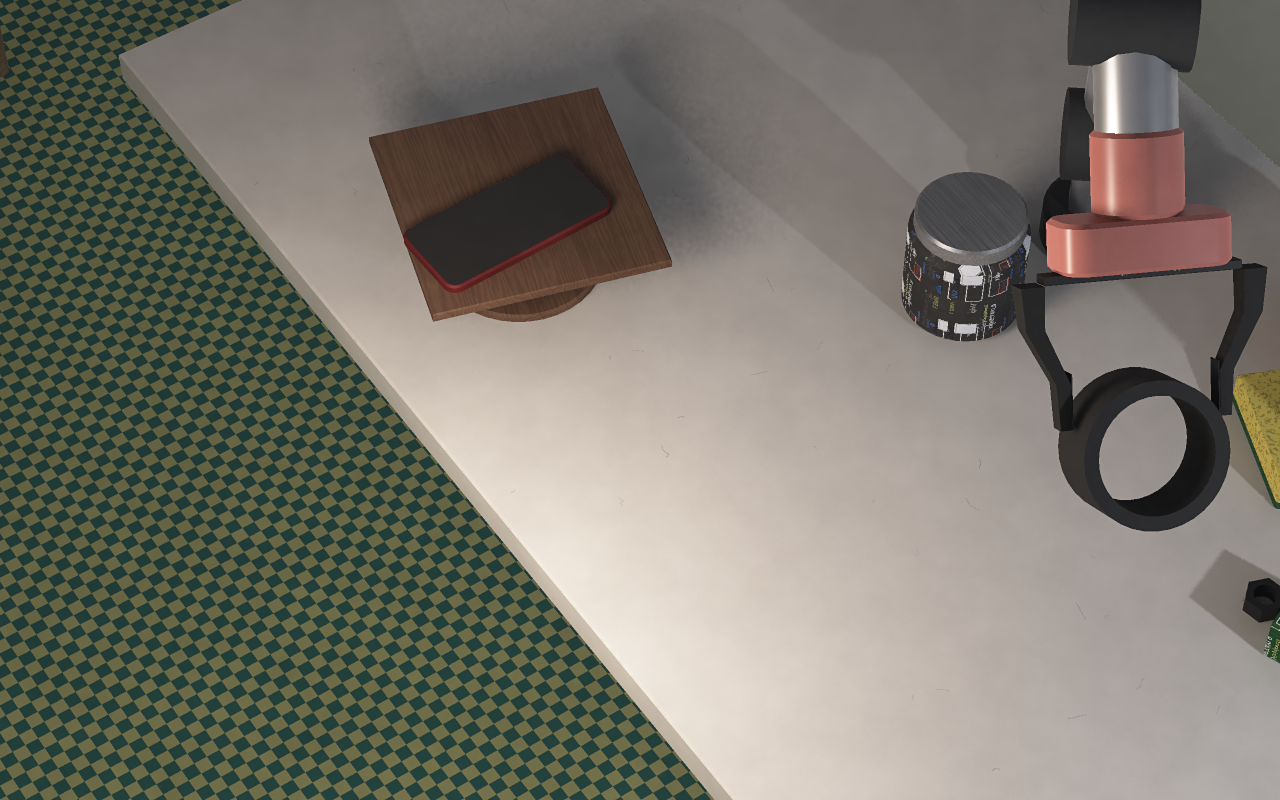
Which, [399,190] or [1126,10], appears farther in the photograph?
[399,190]

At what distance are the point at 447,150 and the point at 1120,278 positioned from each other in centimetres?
60.5

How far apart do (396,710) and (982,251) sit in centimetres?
106.0

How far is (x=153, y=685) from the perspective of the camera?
305.6cm

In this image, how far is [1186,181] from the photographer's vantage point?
2.367 meters

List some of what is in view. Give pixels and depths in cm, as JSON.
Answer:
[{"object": "jar", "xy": [965, 256], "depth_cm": 219.1}, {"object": "phone", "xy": [506, 223], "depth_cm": 223.1}]

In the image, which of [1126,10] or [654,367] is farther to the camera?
[654,367]

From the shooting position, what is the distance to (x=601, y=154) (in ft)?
7.503

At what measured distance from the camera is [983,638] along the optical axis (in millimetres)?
2095

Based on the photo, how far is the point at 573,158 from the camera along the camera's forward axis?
2.284 metres

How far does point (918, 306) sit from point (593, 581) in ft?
1.084

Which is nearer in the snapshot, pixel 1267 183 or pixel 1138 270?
pixel 1138 270

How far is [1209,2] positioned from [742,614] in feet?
3.566

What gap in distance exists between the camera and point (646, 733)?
302.1 cm

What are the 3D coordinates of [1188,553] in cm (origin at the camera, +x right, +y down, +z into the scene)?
(38.1, 10.7, 214.1)

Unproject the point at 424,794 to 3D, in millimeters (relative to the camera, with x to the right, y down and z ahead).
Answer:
(-208, 381, 2976)

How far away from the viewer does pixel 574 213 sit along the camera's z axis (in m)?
2.237

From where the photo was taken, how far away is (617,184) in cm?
226.7
